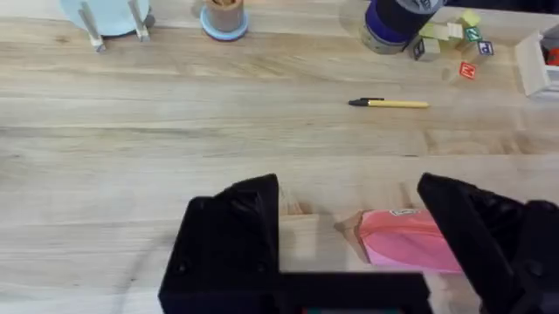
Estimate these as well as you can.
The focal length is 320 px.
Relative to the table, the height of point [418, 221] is nine centimetres.
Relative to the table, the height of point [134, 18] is four centimetres.
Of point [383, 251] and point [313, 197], point [383, 251] is higher.
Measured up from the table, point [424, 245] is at eight centimetres.
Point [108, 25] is two centimetres above the table.
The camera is forty-seven centimetres above the table.
